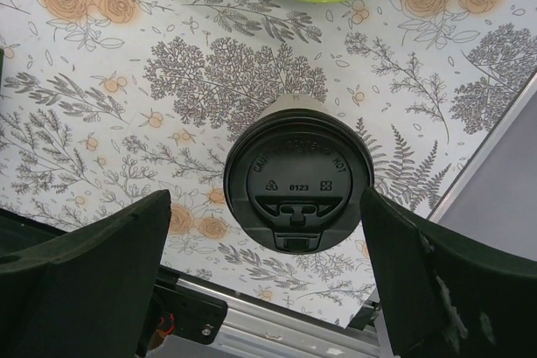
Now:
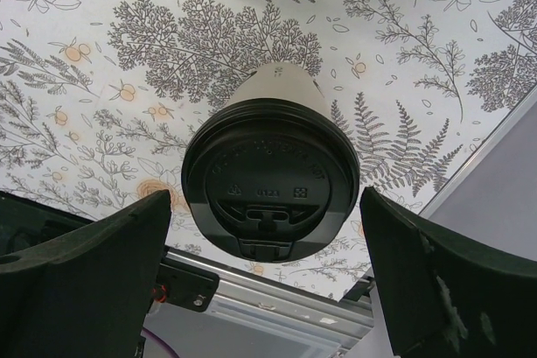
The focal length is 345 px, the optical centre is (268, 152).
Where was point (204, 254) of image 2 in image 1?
[214, 279]
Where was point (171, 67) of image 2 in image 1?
[197, 97]
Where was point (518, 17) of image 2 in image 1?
[485, 55]
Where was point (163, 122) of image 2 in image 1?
[185, 146]
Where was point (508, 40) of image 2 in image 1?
[480, 73]
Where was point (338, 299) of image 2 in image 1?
[344, 326]
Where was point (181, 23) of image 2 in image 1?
[208, 59]
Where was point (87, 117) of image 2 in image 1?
[116, 143]
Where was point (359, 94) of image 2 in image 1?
[359, 119]
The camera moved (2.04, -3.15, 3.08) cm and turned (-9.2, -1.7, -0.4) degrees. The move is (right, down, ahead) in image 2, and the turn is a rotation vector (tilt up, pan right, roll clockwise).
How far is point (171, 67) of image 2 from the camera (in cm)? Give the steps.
Same point in image 1: (197, 97)
Lens distortion: small
With the camera's turn undone = (197, 97) rotated by (9.2, 1.7, 0.4) degrees = (206, 38)
Parallax in x = 206 − 171 = 35 px
Pixels from centre = 206 − 268 = -62 px
Depth = (focal length × move right − pixels from centre × move ahead) ÷ parallax = (345 × 2.04 − (-62) × 3.08) ÷ 35 = (703.8 − (-190.96)) ÷ 35 = 894.76 ÷ 35 = 25.6 cm
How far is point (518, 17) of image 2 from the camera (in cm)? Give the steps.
Same point in image 1: (485, 55)
Lens distortion: small
With the camera's turn undone = (485, 55) rotated by (9.2, 1.7, 0.4) degrees = (515, -9)
Parallax in y = -9 − 17 = -26 px
Pixels from centre = -9 − 152 = -161 px
Depth = (focal length × move down − pixels from centre × move ahead) ÷ parallax = (345 × (-3.15) − (-161) × 3.08) ÷ (-26) = (-1086.75 − (-495.88)) ÷ (-26) = -590.87 ÷ (-26) = 22.7 cm
